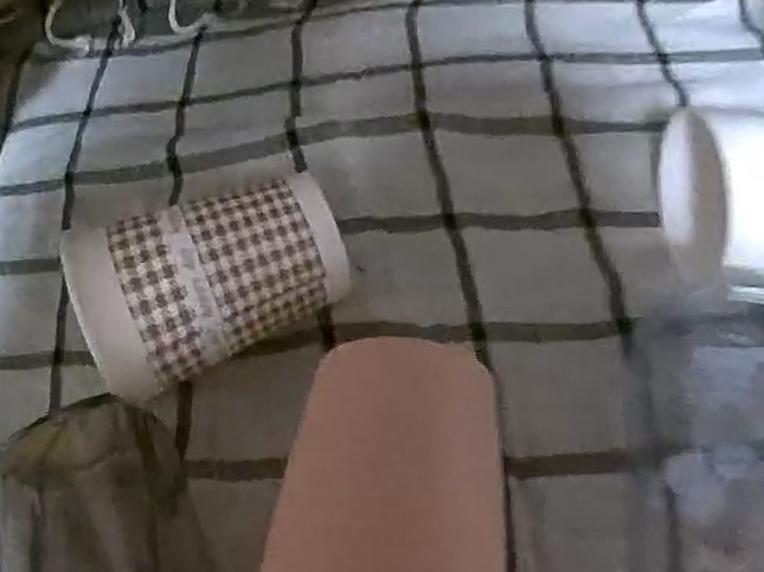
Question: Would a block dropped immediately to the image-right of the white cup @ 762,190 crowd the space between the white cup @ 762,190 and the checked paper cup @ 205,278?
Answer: no

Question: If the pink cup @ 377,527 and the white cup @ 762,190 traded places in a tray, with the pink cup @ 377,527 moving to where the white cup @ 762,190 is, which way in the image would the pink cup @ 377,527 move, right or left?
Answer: right

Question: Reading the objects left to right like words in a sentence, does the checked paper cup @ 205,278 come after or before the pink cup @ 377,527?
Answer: before

